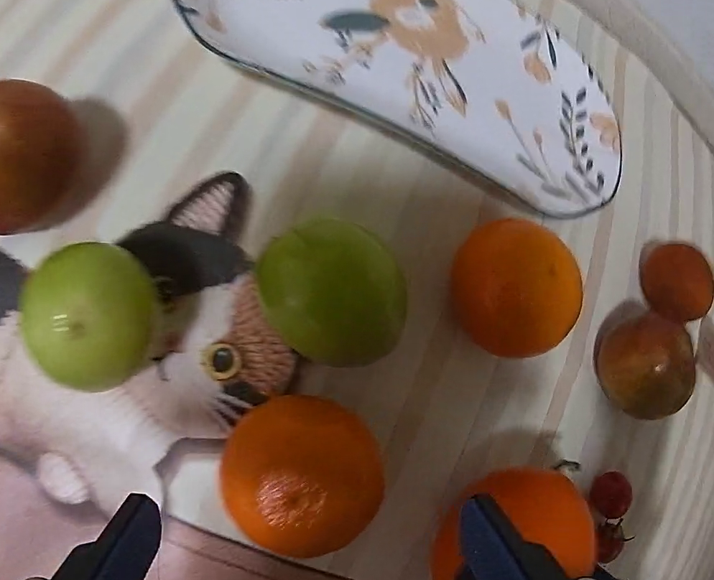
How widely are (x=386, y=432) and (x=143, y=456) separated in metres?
0.117

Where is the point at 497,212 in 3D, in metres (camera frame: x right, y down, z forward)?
(0.081, -0.047, 0.245)

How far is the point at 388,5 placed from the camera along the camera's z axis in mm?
237

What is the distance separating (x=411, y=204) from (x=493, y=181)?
1.94 inches

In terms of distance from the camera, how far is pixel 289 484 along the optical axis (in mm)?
146

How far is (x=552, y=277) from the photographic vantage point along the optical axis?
191 millimetres

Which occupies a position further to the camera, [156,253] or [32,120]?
[156,253]

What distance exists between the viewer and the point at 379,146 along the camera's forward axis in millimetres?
226

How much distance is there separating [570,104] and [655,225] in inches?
4.96

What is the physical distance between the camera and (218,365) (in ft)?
0.614

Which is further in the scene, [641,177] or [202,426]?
[641,177]

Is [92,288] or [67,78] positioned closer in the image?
[92,288]

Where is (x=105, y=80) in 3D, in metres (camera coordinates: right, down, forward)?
(-0.124, -0.117, 0.186)

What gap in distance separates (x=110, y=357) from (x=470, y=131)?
214mm

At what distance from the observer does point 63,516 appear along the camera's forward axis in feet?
0.501

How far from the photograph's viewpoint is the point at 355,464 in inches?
6.21

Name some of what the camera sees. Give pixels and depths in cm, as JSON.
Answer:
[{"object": "oval floral plate", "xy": [399, 47], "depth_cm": 23.3}, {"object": "red apple", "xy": [9, 156], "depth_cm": 11.8}, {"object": "smaller orange", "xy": [303, 474], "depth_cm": 14.8}]

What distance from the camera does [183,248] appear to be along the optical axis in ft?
0.620
